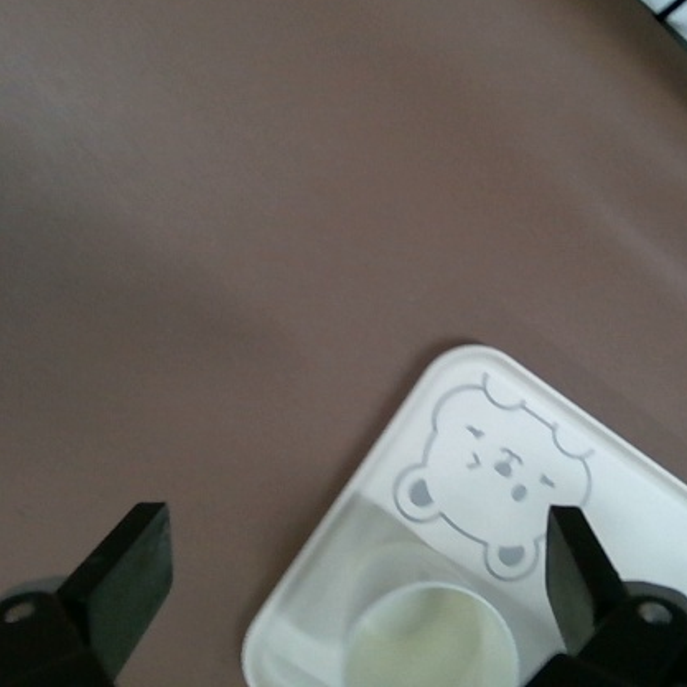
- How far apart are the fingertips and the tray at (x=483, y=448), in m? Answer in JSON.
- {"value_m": 0.199}
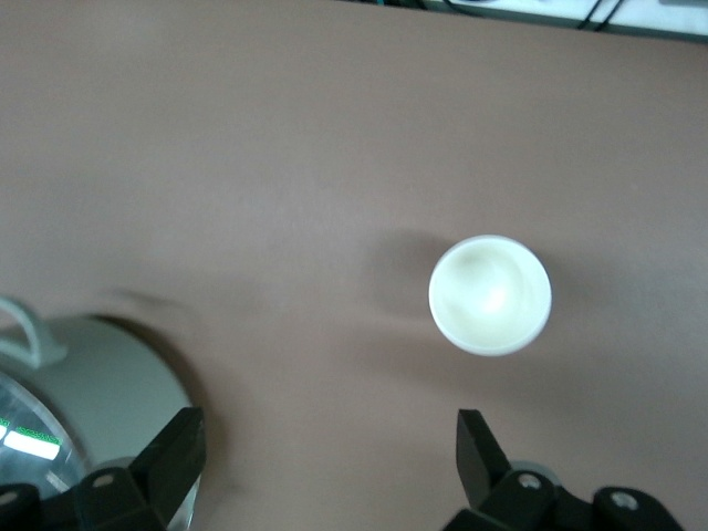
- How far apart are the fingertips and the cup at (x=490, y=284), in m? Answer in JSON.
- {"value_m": 0.228}
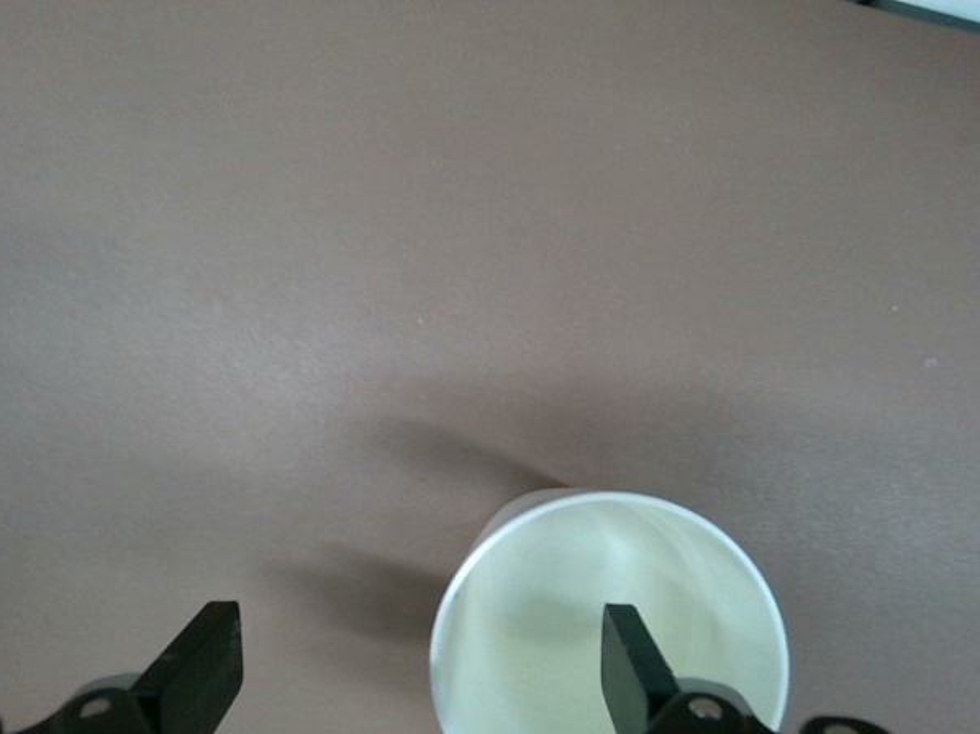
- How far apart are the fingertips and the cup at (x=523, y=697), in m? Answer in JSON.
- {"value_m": 0.055}
